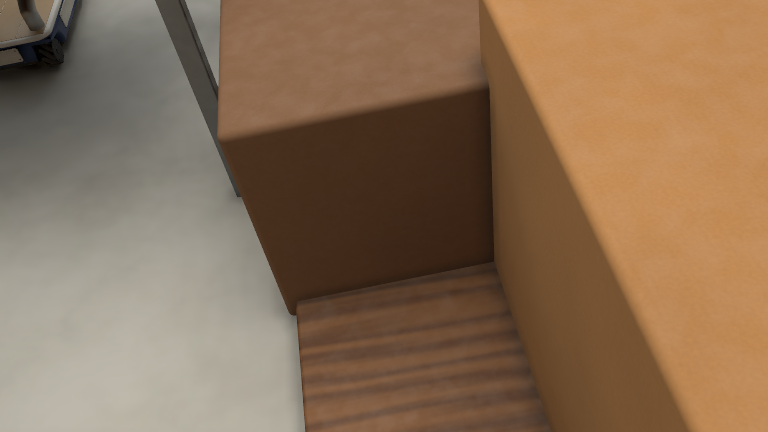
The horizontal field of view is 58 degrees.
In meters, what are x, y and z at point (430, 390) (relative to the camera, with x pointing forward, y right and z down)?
(1.356, 0.090, 0.338)

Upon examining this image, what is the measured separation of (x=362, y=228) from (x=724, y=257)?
0.797 meters

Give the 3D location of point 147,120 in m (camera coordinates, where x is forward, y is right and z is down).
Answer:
(2.165, -0.732, -0.296)

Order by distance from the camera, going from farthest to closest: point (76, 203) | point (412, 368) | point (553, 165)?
point (76, 203) → point (412, 368) → point (553, 165)

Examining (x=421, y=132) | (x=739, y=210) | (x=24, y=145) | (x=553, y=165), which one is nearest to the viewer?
(x=739, y=210)

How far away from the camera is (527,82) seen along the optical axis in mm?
943

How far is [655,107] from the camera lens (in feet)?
2.851

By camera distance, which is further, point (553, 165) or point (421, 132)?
point (421, 132)

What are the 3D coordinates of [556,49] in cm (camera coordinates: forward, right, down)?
(97.5, 24.1, -23.2)

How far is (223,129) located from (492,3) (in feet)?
1.613

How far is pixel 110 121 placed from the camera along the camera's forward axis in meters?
2.187

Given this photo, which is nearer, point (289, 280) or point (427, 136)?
point (427, 136)

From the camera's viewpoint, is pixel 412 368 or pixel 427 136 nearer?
pixel 427 136

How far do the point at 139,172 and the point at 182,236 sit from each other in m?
0.318

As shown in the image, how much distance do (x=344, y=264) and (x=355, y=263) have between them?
0.023 meters

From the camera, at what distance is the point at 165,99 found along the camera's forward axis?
7.306 feet

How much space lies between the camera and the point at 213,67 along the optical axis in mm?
2312

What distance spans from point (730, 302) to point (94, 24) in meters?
2.528

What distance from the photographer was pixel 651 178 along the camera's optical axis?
79.1 cm

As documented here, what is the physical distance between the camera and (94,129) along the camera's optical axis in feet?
7.120

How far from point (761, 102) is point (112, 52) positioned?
218.7 cm

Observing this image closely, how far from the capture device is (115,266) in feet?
5.806

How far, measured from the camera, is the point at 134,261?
69.78 inches
